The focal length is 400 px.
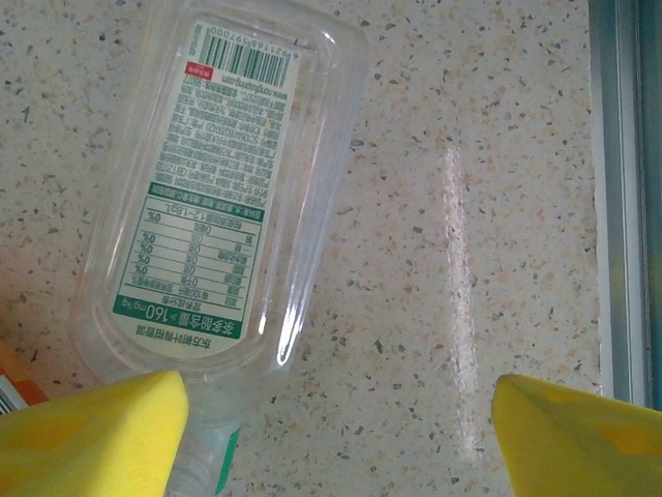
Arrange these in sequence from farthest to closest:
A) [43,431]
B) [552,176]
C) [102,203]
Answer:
1. [552,176]
2. [102,203]
3. [43,431]

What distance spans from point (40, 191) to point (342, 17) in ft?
0.423

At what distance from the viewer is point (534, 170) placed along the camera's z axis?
16.6 centimetres

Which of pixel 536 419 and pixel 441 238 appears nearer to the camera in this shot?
pixel 536 419

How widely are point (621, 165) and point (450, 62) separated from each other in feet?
0.310

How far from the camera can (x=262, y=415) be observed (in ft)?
0.504

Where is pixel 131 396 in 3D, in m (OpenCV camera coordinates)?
(-0.039, 0.029, 0.077)

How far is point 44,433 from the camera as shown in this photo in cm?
7.0

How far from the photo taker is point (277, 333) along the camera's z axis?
154 mm

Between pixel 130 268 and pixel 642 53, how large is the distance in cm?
22.9

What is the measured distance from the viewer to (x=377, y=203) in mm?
158

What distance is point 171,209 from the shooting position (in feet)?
0.303

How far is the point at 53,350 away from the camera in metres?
0.144

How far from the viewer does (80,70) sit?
0.143 metres

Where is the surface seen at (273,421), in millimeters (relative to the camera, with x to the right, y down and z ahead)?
(-22, 67, 154)

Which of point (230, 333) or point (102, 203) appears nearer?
point (230, 333)

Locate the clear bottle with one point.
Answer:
(217, 197)
